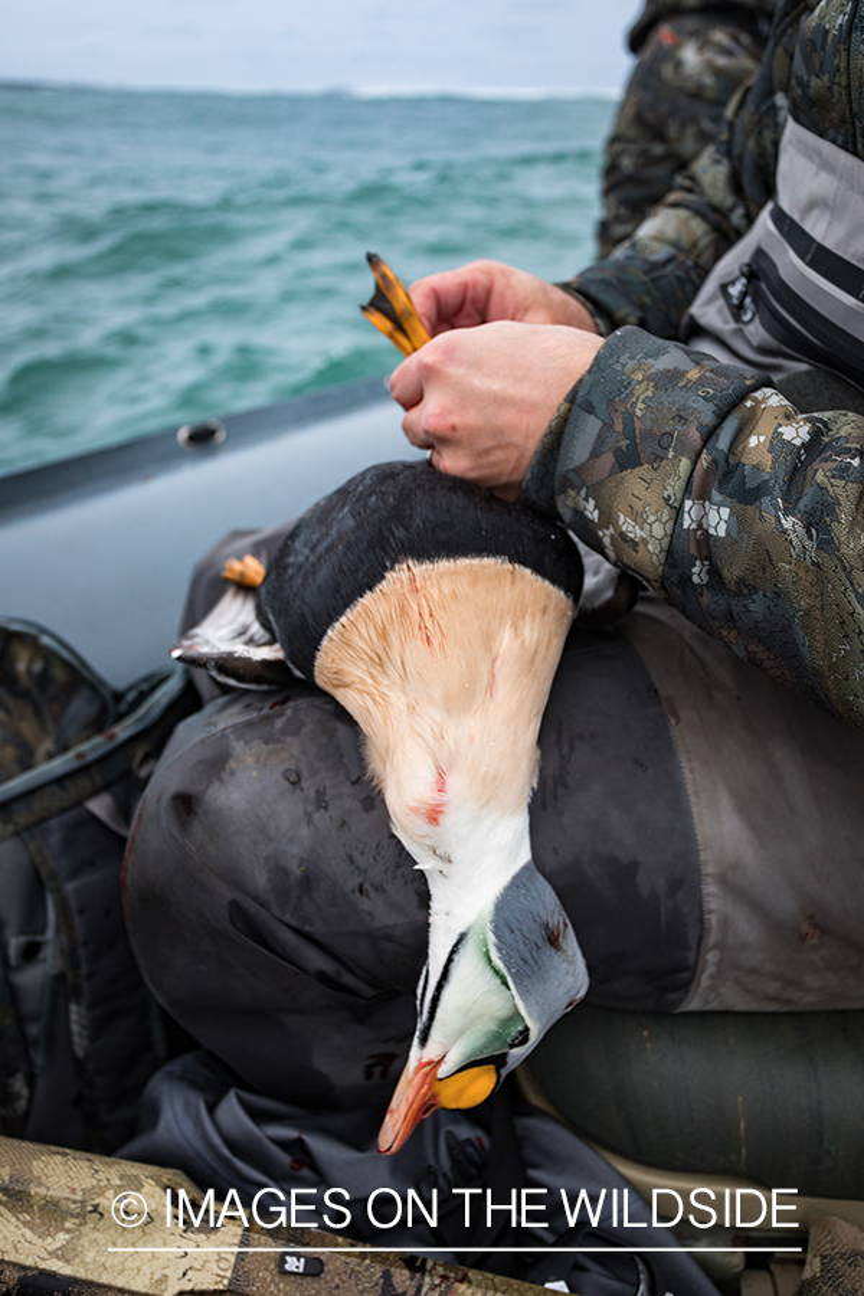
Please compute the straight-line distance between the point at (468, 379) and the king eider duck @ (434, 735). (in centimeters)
21.3
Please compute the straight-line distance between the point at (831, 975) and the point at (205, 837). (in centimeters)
38.5
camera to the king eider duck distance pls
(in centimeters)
58.6
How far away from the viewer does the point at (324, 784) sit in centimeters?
62.6
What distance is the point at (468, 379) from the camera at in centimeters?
62.6
